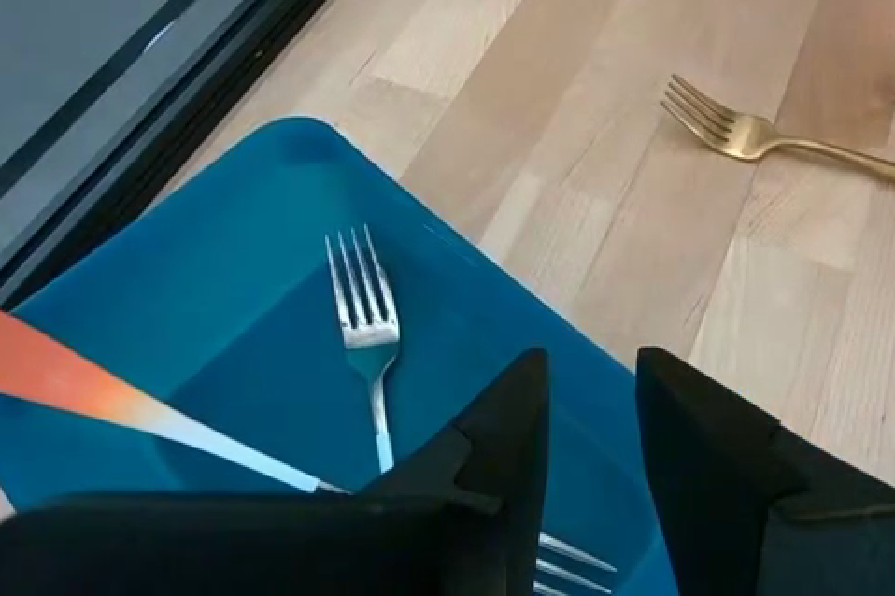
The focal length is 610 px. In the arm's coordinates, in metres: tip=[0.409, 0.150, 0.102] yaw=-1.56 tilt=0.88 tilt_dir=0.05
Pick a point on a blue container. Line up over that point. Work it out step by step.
Blue container: at (212, 260)
Spot straight below the gripper: (583, 486)
Gap right in the picture ≈ -0.127 m
Gap up in the picture ≈ 0.069 m
Picture right, in the arm's axes = (cos(yaw), sin(yaw)) = (cos(-1.56), sin(-1.56)) = (0.011, -1.000)
Picture up, in the arm's axes = (-sin(yaw), cos(yaw)) = (1.000, 0.011)
Move = gap right * picture right + gap up * picture up = -0.127 * (0.011, -1.000) + 0.069 * (1.000, 0.011) = (0.068, 0.128) m
Goal = tip + move = (0.409, 0.150) + (0.068, 0.128) = (0.477, 0.278) m
Length of the move = sqrt(0.068^2 + 0.128^2) = 0.145 m
Lined up before moving (within 0.02 m)? 0.145 >= 0.02, so no
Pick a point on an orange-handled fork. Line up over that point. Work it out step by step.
Orange-handled fork: at (43, 372)
Spot straight below the gripper: (583, 486)
Gap right in the picture ≈ -0.151 m
Gap up in the picture ≈ 0.020 m
Picture right, in the arm's axes = (cos(yaw), sin(yaw)) = (cos(-1.56), sin(-1.56)) = (0.011, -1.000)
Picture up, in the arm's axes = (-sin(yaw), cos(yaw)) = (1.000, 0.011)
Move = gap right * picture right + gap up * picture up = -0.151 * (0.011, -1.000) + 0.020 * (1.000, 0.011) = (0.018, 0.151) m
Goal = tip + move = (0.409, 0.150) + (0.018, 0.151) = (0.427, 0.301) m
Length of the move = sqrt(0.018^2 + 0.151^2) = 0.152 m
Lined up before moving (within 0.02 m)? 0.152 >= 0.02, so no
